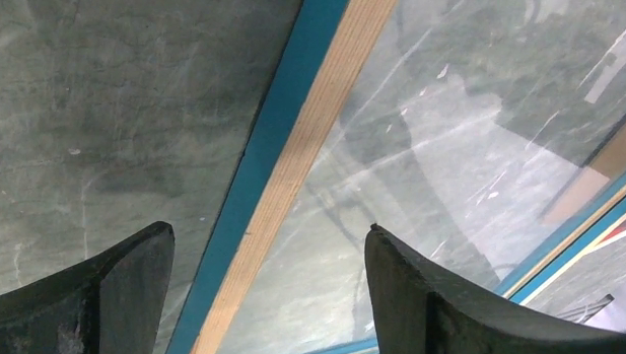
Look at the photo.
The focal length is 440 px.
For pixel (265, 319) versus pixel (131, 14), closer to the camera is pixel (131, 14).
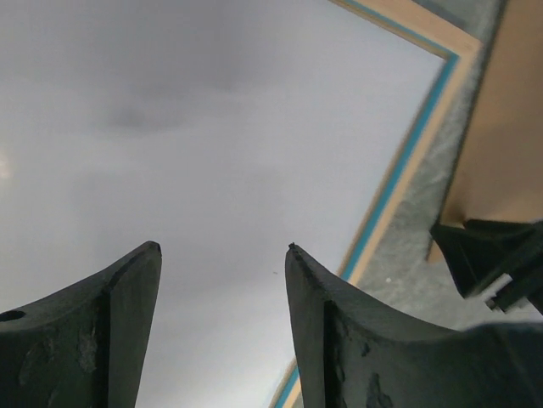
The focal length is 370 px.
For pixel (397, 161) versus pixel (305, 286), closer to the camera is pixel (305, 286).
